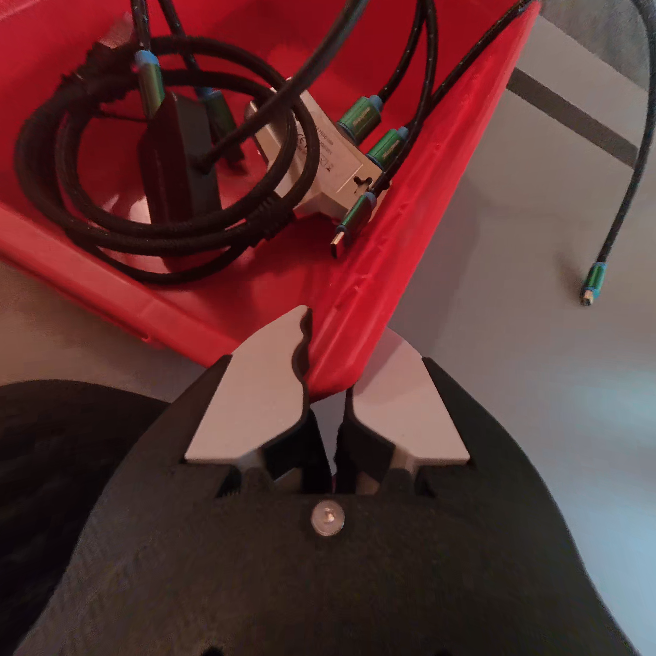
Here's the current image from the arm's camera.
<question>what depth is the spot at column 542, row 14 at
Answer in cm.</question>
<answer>Roughly 196.3 cm</answer>
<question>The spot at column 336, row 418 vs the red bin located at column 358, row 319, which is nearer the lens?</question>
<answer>The red bin located at column 358, row 319</answer>
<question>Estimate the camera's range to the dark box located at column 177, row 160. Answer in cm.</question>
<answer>Roughly 12.6 cm</answer>
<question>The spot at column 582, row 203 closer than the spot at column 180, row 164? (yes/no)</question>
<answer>No</answer>
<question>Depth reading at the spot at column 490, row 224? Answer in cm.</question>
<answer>Roughly 25.3 cm</answer>
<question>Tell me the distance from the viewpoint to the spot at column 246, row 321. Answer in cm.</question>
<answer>Roughly 17.0 cm</answer>
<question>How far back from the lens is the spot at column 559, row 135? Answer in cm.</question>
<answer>Roughly 32.1 cm</answer>
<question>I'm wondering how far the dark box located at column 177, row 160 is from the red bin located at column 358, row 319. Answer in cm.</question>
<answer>Roughly 11.3 cm</answer>
